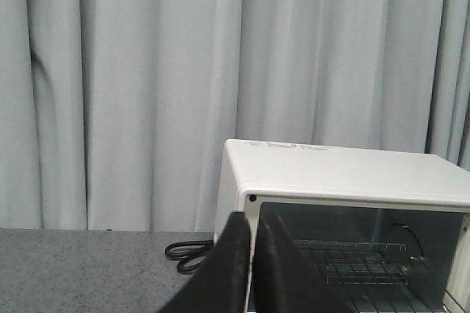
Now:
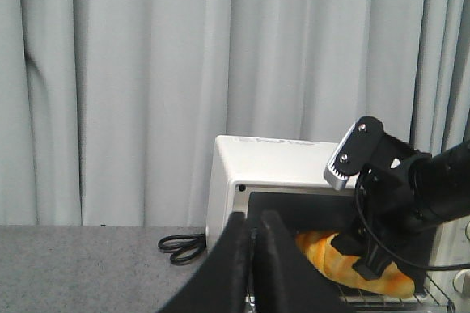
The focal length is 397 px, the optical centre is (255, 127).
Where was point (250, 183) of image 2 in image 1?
[261, 193]
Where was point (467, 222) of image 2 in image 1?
out of view
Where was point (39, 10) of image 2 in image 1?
[44, 8]
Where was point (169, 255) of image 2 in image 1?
[176, 263]
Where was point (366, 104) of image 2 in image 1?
[382, 106]
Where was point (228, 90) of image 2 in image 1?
[238, 92]
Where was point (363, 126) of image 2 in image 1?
moved
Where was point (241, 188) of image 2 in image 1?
[252, 198]
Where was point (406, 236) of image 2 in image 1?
moved
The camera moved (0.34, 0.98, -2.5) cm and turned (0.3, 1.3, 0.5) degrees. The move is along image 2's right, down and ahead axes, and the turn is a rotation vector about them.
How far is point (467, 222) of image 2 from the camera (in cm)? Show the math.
In image 1: out of view, so can't triangulate
Depth by eye ≈ 50.3 cm
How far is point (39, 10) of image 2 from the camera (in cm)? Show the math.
In image 1: (44, 8)
Lens distortion: small
Corrected for the turn = (44, 8) rotated by (-0.3, -1.3, -0.5) degrees = (32, 11)
Parallax in x = 32 - 39 = -7 px, too small to triangulate
Depth by eye ≈ 63.6 cm
